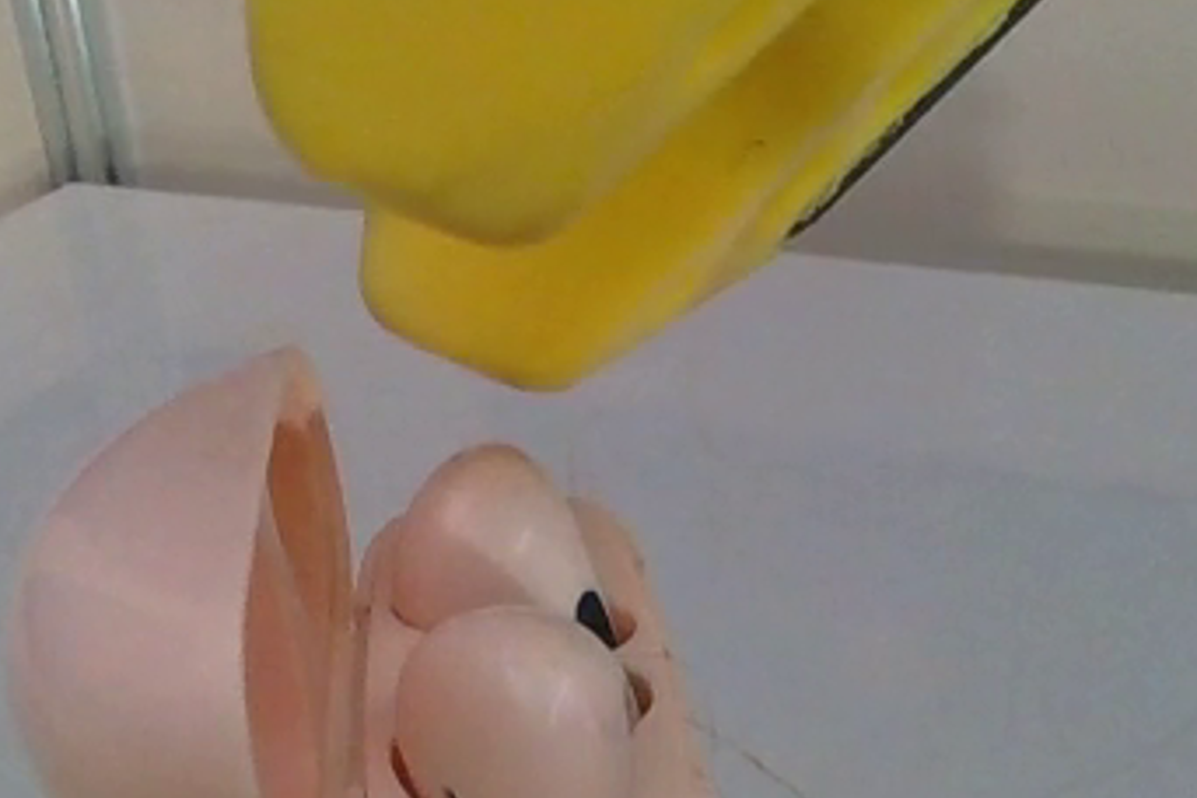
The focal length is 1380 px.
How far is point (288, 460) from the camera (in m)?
0.087
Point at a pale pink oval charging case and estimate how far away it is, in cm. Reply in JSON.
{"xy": [201, 649], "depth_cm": 6.5}
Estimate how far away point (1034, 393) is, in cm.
46.3
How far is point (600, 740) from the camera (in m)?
0.071
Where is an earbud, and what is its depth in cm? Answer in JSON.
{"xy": [512, 747], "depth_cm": 7.0}
